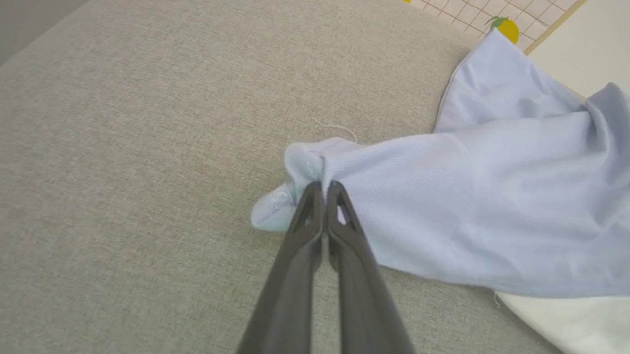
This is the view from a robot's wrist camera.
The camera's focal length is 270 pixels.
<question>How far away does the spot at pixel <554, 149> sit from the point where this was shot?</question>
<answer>That's 10.4 in.</answer>
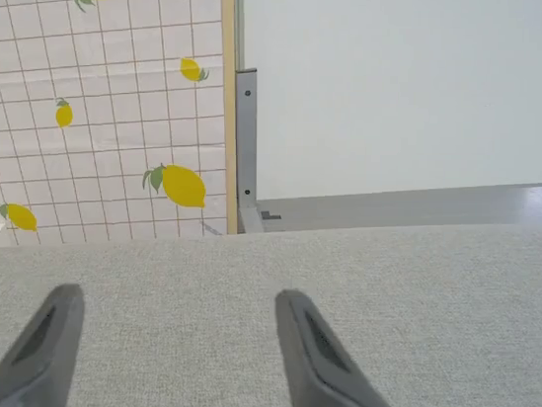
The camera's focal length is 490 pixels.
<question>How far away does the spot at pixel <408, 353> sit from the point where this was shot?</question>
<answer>That's 12.1 in.</answer>
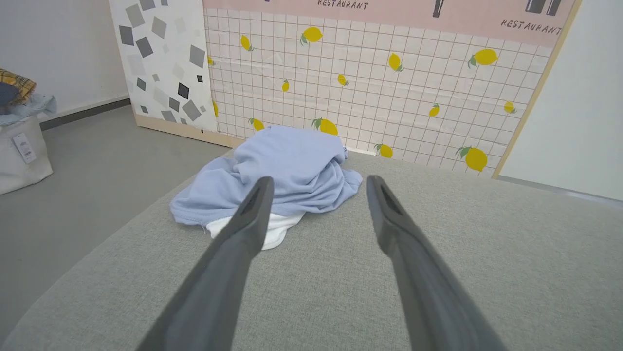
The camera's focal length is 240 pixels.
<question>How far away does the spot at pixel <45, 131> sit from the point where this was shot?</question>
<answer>That's 50.8 in.</answer>
